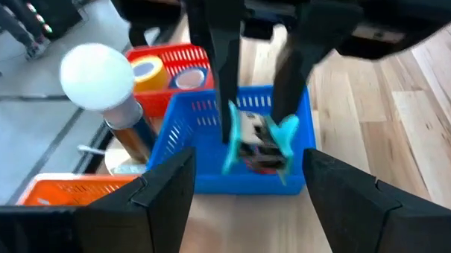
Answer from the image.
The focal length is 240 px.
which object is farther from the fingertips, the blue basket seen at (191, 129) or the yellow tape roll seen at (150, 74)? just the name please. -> the yellow tape roll
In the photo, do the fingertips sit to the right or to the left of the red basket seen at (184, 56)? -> right
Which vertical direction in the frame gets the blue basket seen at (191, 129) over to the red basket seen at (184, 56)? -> up
